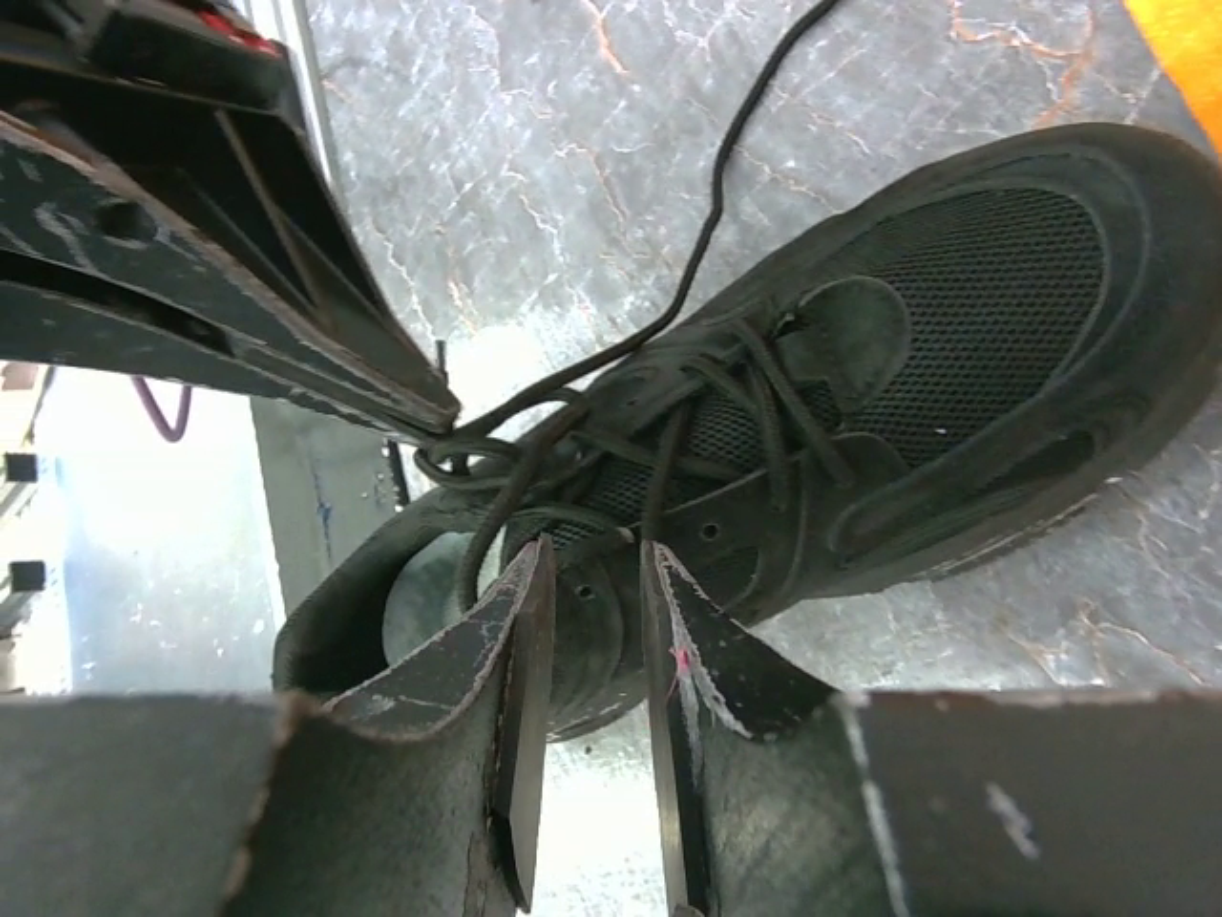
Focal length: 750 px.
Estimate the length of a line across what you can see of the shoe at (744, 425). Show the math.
Physical size ≈ 8.1 cm
Edges: (688, 319), (836, 595)
Size in pixels = √((836 − 688)² + (595 − 319)²) = 313 px
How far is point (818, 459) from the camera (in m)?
0.16
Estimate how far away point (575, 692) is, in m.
0.19
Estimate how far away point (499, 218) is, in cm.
34.2
